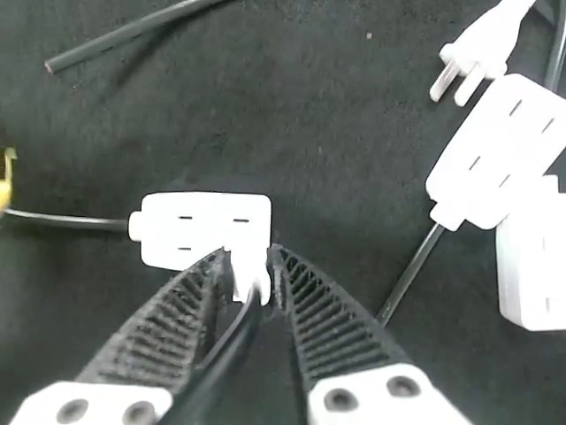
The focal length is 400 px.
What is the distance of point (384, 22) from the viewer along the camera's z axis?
0.534 ft

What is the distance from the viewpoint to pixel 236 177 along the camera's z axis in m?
0.171

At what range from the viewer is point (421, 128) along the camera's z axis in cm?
16.4

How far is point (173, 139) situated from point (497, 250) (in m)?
0.142

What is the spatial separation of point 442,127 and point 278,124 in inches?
2.63

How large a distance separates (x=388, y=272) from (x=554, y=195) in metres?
0.067

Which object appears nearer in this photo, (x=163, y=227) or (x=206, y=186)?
(x=163, y=227)

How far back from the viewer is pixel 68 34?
174 mm

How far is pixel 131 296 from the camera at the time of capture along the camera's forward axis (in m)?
0.178

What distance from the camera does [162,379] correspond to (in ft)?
0.263

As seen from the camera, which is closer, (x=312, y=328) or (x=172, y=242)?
(x=312, y=328)

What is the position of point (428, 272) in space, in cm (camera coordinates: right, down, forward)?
(6.2, 2.7, 16.6)

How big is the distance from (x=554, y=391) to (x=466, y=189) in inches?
3.71

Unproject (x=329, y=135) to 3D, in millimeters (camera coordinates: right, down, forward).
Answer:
(21, -29, 167)

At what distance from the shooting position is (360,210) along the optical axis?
0.168 metres

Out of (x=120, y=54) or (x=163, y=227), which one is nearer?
(x=163, y=227)

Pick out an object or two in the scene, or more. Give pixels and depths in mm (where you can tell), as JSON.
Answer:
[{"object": "socket", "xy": [199, 227], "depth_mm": 146}, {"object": "plug", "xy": [248, 282]}]

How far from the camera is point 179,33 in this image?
0.557 feet
